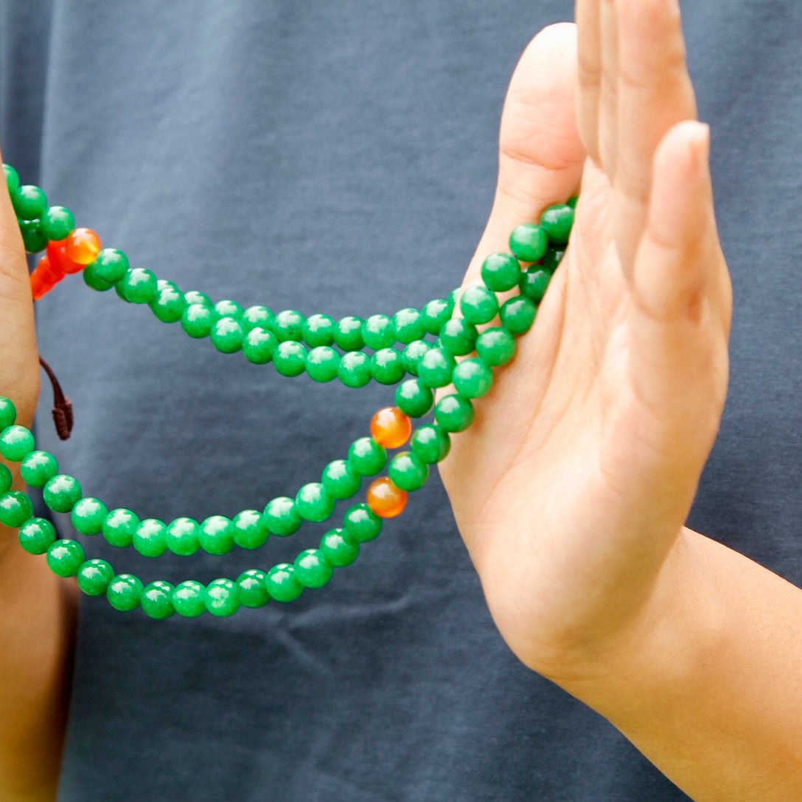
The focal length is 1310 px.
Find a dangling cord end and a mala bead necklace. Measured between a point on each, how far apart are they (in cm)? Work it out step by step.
Dangling cord end: pixel (59, 405), depth ≈ 35.4 cm
Mala bead necklace: pixel (228, 333), depth ≈ 34.4 cm
Offset in the image plane ≈ 5.0 cm
Depth offset = 35.4 - 34.4 = 1.0 cm
Distance = √(offset in the image plane² + depth offset²) = √(5.0² + 1.0²) = 5.1 cm
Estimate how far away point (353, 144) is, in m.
0.389
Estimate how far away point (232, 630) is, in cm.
38.1
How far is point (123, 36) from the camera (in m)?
0.421
